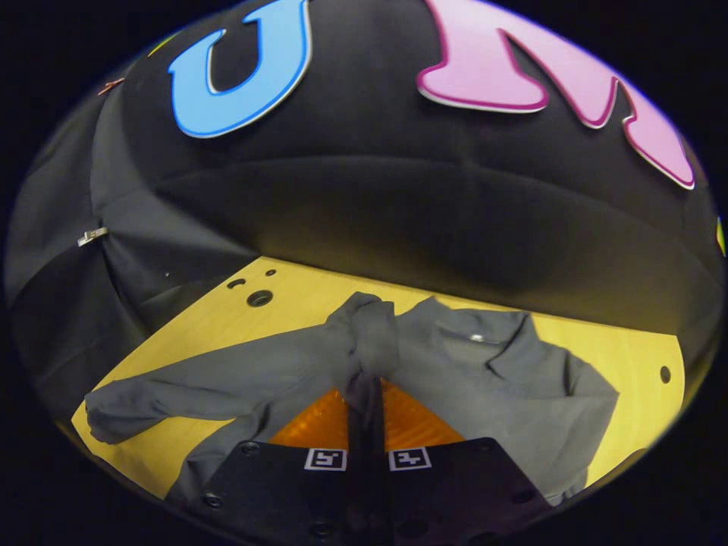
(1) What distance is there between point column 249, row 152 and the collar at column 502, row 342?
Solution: about 0.470 meters
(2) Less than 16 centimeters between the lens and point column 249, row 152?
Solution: no
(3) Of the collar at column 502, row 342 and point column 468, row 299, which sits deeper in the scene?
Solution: point column 468, row 299
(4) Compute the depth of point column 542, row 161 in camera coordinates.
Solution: about 0.162 meters
